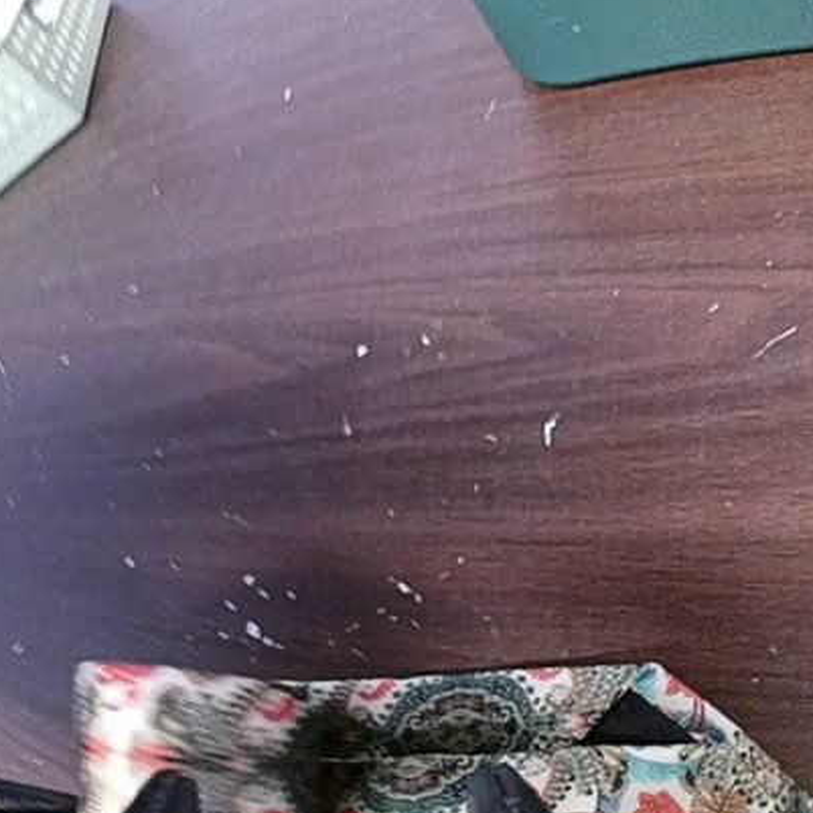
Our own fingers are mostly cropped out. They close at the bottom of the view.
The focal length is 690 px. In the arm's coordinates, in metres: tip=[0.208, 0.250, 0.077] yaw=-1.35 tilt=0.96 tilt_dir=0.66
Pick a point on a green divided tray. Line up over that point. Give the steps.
Green divided tray: at (576, 17)
Spot straight below the gripper: (458, 776)
Gap right in the image ~ 0.068 m
Gap up in the image ~ 0.194 m
Image right, in the arm's axes = (cos(yaw), sin(yaw)) = (cos(-1.35), sin(-1.35)) = (0.219, -0.976)
Image up, in the arm's axes = (-sin(yaw), cos(yaw)) = (0.976, 0.219)
Move = gap right * image right + gap up * image up = 0.068 * (0.219, -0.976) + 0.194 * (0.976, 0.219) = (0.204, -0.024) m
Target = tip + move = (0.208, 0.250) + (0.204, -0.024) = (0.412, 0.226) m
Length of the move = sqrt(0.204**2 + (-0.024)**2) = 0.205 m
Lined up before moving (within 0.02 m)? 0.205 >= 0.02, so no
